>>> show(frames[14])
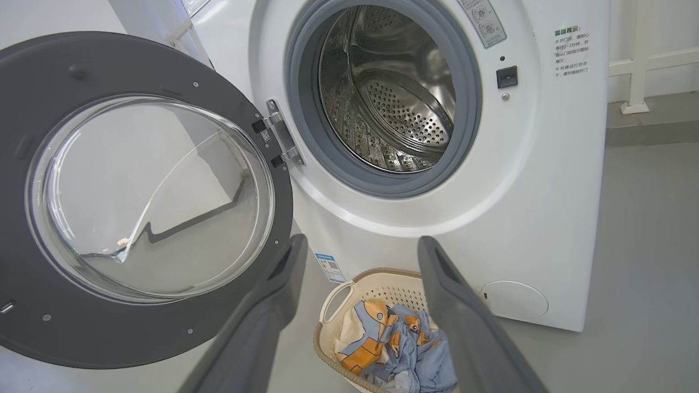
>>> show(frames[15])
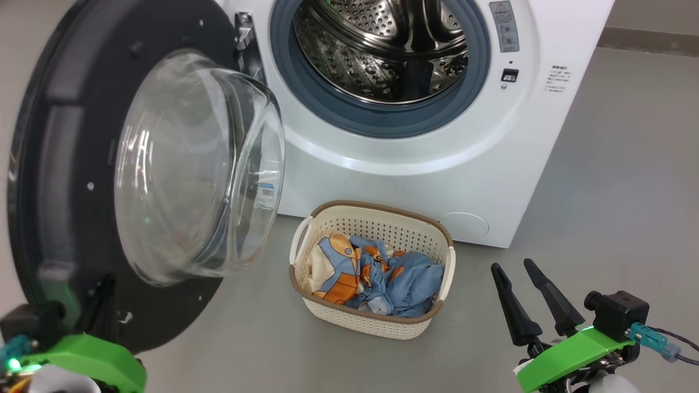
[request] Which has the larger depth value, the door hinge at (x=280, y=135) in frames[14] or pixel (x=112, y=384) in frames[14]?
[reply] pixel (x=112, y=384) in frames[14]
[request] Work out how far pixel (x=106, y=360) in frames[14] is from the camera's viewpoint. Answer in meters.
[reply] approximately 0.345 metres
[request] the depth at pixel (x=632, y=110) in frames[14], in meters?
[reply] approximately 0.843 metres
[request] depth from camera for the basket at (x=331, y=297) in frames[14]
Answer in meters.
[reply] approximately 0.551 metres
